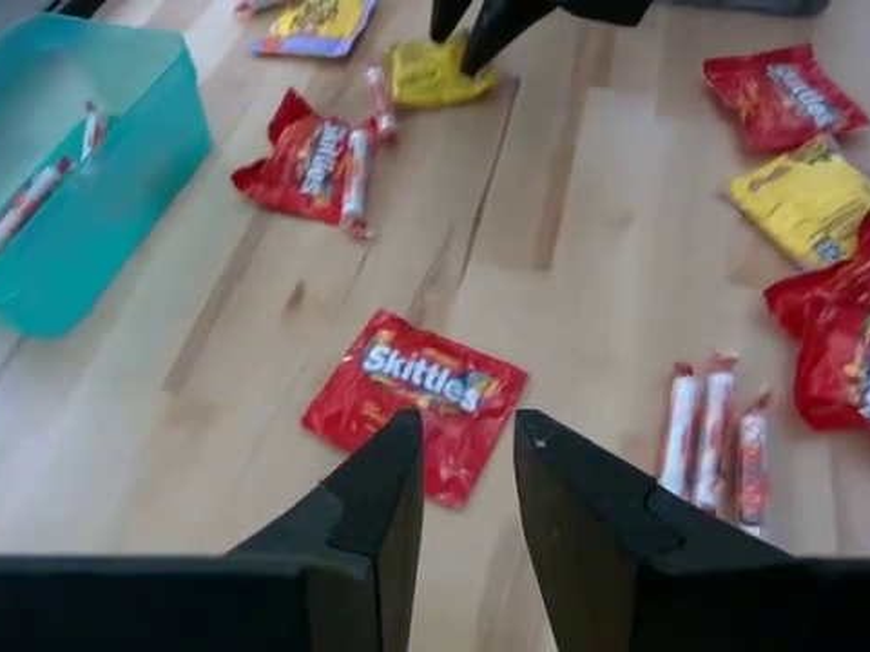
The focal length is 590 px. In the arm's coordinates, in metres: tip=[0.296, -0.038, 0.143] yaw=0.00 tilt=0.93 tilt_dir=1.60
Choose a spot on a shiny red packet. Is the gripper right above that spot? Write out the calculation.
Shiny red packet: pixel (415, 393)
Where the gripper would land: (461, 584)
Error right in the picture ≈ -0.018 m
Error up in the picture ≈ 0.082 m
Picture right, in the arm's axes = (cos(yaw), sin(yaw)) = (cos(0.00), sin(0.00)) = (1.000, 0.000)
Picture up, in the arm's axes = (-sin(yaw), cos(yaw)) = (0.000, 1.000)
Move = error right × picture right + error up × picture up = -0.018 × (1.000, 0.000) + 0.082 × (0.000, 1.000) = (-0.018, 0.082) m
Goal = tip + move = (0.296, -0.038) + (-0.018, 0.082) = (0.278, 0.044) m
Length of the move = √((-0.018)² + 0.082²) = 0.084 m
Lined up (within 0.02 m)? 0.084 ≥ 0.02, so no
